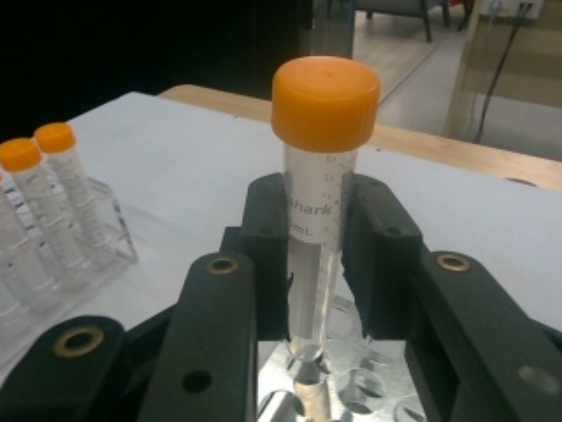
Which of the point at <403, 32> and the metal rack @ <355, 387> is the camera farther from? The point at <403, 32>, I'd say.
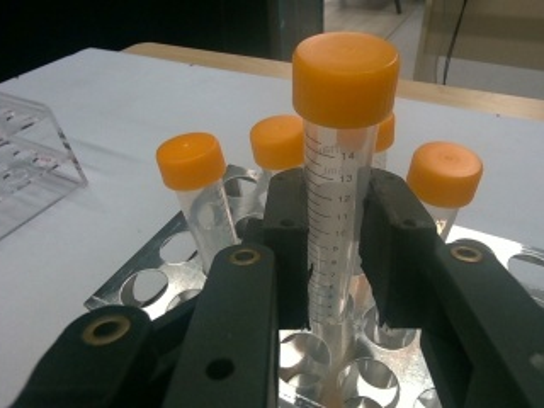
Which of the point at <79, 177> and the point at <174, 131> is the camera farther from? The point at <174, 131>, I'd say.
